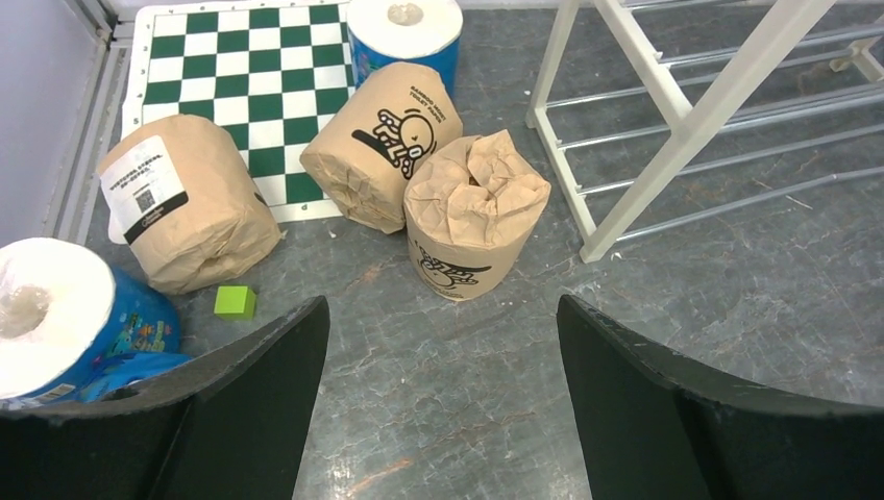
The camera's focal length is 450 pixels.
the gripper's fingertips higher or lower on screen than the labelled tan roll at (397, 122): lower
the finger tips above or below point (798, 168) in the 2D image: below
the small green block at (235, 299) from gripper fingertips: 0.298 m
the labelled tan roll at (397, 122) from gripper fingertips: 0.260 m
